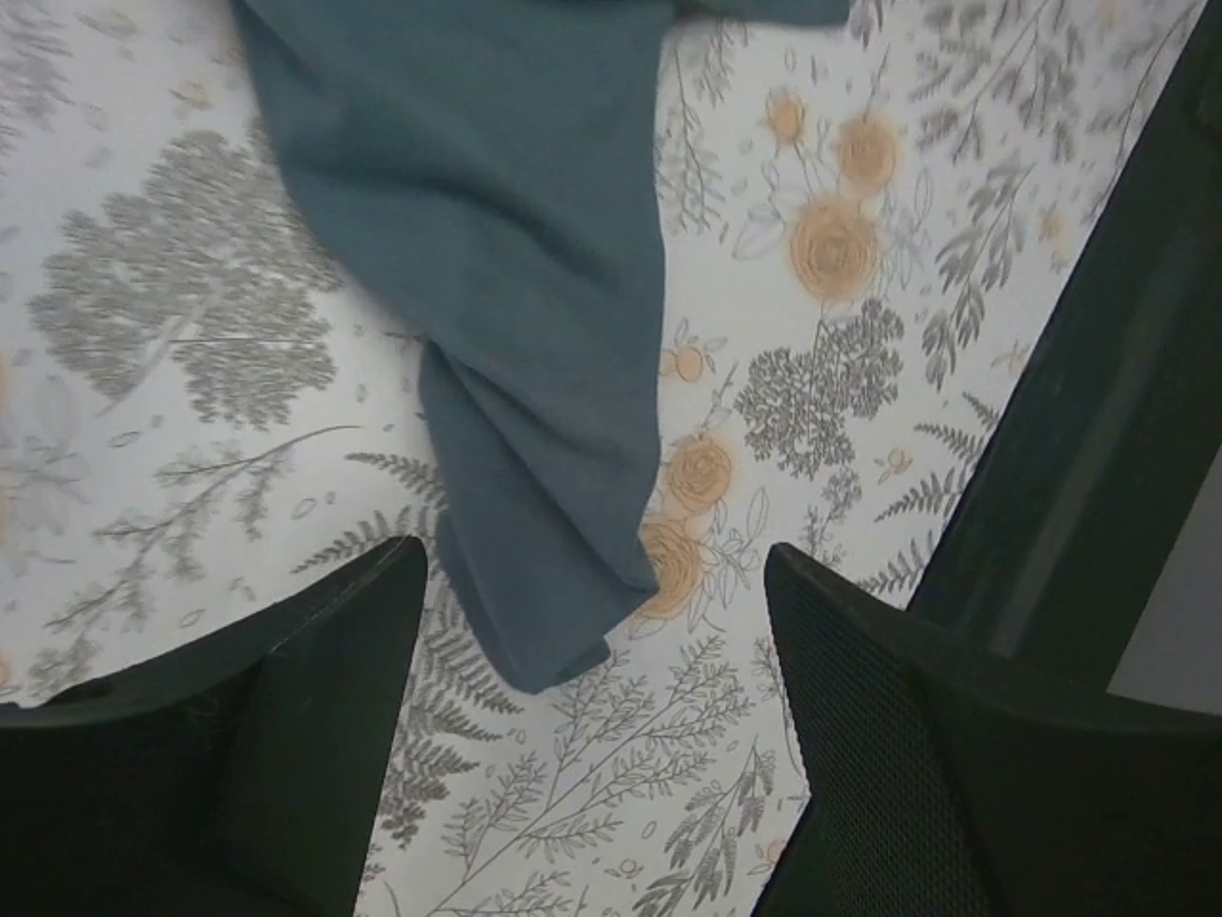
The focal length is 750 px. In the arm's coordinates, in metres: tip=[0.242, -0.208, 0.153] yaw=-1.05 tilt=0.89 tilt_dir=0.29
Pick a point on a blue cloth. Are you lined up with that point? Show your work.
Blue cloth: at (464, 142)
Going straight down, the gripper lands at: (510, 515)
Error right in the image ≈ -0.017 m
Error up in the image ≈ 0.110 m
Image right, in the arm's axes = (cos(yaw), sin(yaw)) = (cos(-1.05), sin(-1.05)) = (0.498, -0.867)
Image up, in the arm's axes = (-sin(yaw), cos(yaw)) = (0.867, 0.498)
Move = error right × image right + error up × image up = -0.017 × (0.498, -0.867) + 0.110 × (0.867, 0.498) = (0.087, 0.070) m
Target = tip + move = (0.242, -0.208) + (0.087, 0.070) = (0.329, -0.138) m
Length of the move = √(0.087² + 0.070²) = 0.112 m
Lined up (within 0.02 m)? 0.112 ≥ 0.02, so no
